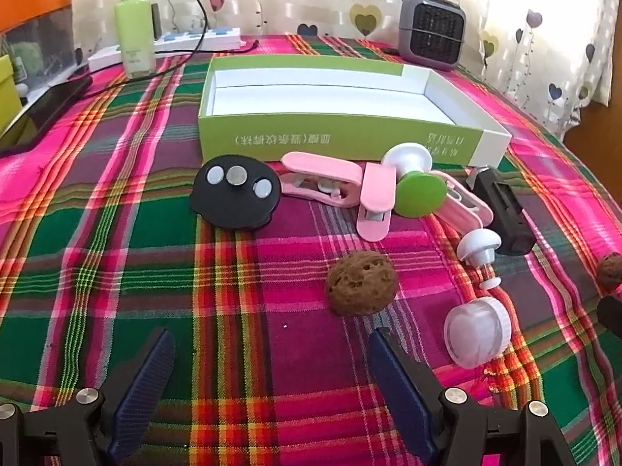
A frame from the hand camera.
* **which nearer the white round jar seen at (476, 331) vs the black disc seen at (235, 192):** white round jar
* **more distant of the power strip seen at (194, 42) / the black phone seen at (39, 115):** power strip
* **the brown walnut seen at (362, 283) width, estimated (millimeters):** 29
